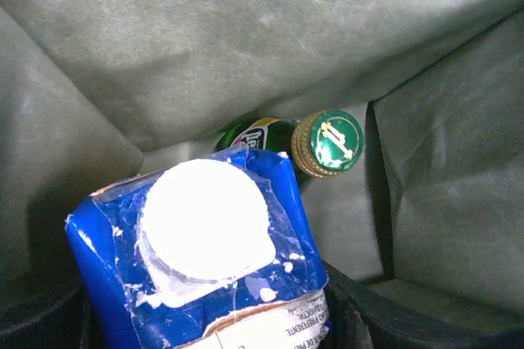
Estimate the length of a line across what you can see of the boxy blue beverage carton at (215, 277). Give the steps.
Physical size ≈ 5.7 cm
Edge pixels: (101, 319), (313, 243)
Size in pixels = √((313 − 101)² + (319 − 243)²) = 225 px
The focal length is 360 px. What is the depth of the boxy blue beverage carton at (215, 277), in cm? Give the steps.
Depth = focal length × physical size / size in pixels = 360 × 5.7 / 225 = 9.1 cm
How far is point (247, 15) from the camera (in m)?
0.119
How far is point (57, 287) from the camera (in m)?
0.101
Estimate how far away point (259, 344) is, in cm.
8.8
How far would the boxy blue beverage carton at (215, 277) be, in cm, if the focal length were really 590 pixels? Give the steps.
Depth = focal length × physical size / size in pixels = 590 × 5.7 / 225 = 14.9 cm
